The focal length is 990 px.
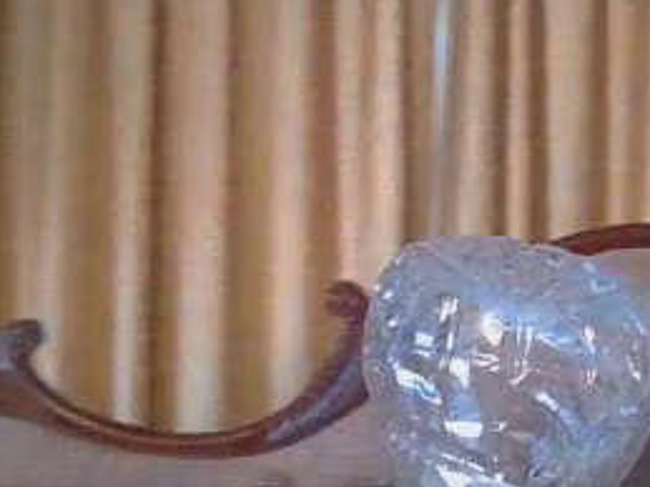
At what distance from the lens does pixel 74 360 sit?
224.2 centimetres

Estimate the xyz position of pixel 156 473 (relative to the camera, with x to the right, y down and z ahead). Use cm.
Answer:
(-27.0, 37.6, 162.3)

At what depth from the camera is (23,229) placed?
227.0 cm

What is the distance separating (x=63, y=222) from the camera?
2.248 meters

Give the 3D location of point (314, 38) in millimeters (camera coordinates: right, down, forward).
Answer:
(-16, -446, 2182)

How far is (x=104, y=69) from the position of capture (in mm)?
2243

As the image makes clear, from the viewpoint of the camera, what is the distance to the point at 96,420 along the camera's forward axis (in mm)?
1710

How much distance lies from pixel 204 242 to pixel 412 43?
629 mm

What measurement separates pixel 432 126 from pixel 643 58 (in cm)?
49.1

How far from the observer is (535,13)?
2141 mm

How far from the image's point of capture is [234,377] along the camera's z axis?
2.205 metres

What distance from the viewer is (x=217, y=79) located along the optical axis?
2.204 m

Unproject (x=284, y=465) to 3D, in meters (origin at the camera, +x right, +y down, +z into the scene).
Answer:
(-0.062, 0.363, 1.601)

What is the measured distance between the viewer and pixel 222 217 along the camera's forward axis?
2.200 meters

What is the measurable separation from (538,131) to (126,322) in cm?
100.3
